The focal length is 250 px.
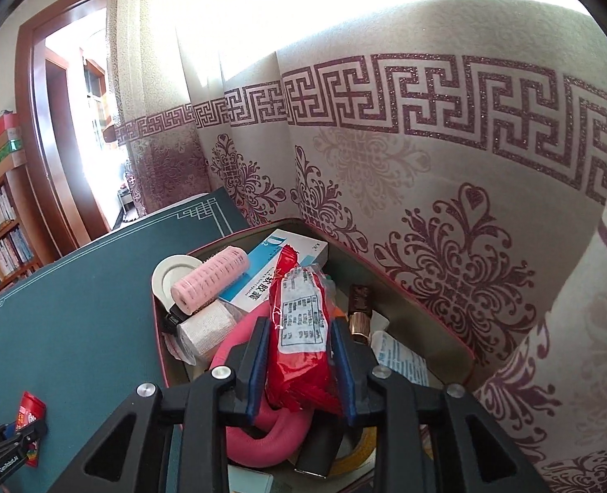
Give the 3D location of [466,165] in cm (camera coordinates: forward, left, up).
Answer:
(10.8, -8.5, 4.3)

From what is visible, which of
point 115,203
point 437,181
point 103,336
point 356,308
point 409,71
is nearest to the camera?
point 409,71

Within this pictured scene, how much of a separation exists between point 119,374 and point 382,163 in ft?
0.992

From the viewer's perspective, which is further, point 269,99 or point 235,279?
point 269,99

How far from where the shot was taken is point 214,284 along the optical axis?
18.5cm

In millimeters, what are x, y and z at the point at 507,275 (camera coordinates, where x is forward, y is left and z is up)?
(107, -114, -15)

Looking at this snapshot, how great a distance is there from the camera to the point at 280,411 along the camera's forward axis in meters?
0.103

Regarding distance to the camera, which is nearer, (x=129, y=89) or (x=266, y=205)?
(x=266, y=205)

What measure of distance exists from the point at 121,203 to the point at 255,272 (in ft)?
11.404

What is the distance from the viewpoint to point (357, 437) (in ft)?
0.353

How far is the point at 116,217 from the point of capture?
2434mm

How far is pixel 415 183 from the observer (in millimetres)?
140

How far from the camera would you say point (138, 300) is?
27.5 cm

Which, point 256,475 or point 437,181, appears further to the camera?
point 437,181

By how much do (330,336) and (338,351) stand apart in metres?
0.012

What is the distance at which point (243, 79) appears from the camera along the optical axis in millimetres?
242

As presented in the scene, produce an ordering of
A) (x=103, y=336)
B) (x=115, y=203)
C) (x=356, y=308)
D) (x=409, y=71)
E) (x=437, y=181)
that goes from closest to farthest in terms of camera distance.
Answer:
(x=409, y=71), (x=437, y=181), (x=356, y=308), (x=103, y=336), (x=115, y=203)

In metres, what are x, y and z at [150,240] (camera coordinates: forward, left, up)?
(0.392, 0.271, 0.014)

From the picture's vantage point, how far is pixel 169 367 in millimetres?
144

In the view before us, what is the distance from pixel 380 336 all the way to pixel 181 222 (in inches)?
15.68

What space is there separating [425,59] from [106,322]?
400 millimetres

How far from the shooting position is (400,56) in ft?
0.331

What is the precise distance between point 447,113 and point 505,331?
0.132 meters
